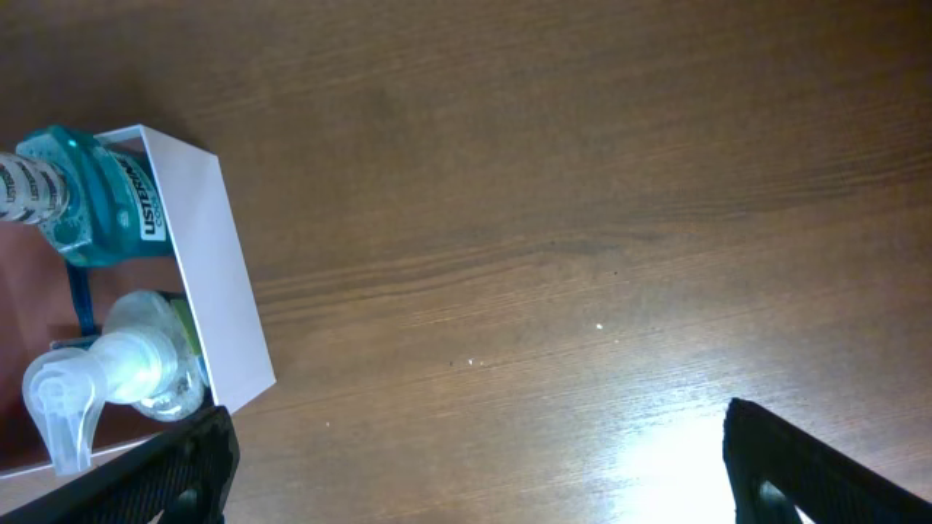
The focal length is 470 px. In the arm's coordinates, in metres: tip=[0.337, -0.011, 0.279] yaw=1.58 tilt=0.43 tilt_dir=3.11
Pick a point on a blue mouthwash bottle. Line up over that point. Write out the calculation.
Blue mouthwash bottle: pixel (79, 188)
Spot straight below the gripper: (456, 305)
Offset right in the picture ≈ -0.198 m
Offset up in the picture ≈ 0.072 m
Picture right, in the arm's axes = (cos(yaw), sin(yaw)) = (cos(1.58), sin(1.58)) = (-0.009, 1.000)
Picture up, in the arm's axes = (-sin(yaw), cos(yaw)) = (-1.000, -0.009)
Move = offset right * picture right + offset up * picture up = -0.198 * (-0.009, 1.000) + 0.072 * (-1.000, -0.009) = (-0.070, -0.199) m
Target = tip + move = (0.337, -0.011) + (-0.070, -0.199) = (0.267, -0.210) m
Distance to move = sqrt((-0.070)^2 + (-0.199)^2) = 0.211 m
Lined up already (within 0.02 m)? 0.211 >= 0.02, so no
